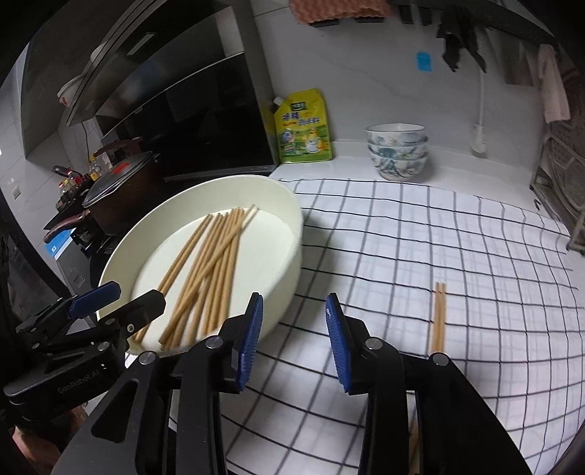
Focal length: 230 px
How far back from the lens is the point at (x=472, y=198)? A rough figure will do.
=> 271 mm
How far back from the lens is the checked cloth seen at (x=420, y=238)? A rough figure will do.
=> 277 mm
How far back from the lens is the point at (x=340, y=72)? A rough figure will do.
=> 365 mm
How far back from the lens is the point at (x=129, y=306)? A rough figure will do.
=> 109 mm
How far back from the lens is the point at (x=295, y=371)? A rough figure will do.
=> 191 mm
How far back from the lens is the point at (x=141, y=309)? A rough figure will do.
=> 115 mm
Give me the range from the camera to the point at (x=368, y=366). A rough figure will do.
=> 69 mm
